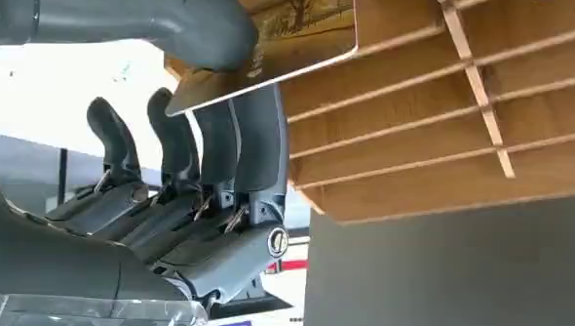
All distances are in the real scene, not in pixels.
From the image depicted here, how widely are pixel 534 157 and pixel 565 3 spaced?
0.269 feet

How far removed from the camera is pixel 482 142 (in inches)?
7.29

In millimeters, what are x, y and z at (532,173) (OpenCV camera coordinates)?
(110, 5, 200)

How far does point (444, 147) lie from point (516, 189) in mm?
41

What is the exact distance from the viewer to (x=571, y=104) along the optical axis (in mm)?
174

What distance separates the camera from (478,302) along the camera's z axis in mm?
286

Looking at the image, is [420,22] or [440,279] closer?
[420,22]

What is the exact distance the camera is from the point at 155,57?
0.896 ft

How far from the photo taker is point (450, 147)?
0.629 ft

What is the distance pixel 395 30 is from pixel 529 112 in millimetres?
75

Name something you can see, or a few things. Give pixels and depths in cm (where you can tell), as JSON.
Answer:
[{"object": "rack", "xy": [462, 96], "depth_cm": 17.2}, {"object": "picture card", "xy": [295, 41]}]

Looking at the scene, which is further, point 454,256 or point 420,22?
point 454,256

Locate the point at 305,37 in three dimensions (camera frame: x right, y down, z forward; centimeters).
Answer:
(0.5, -3.5, 11.7)

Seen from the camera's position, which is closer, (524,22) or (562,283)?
(524,22)

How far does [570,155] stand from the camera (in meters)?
0.19

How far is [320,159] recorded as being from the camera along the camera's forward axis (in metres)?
0.22

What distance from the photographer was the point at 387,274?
322mm

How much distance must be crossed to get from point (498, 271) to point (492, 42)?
0.19 meters
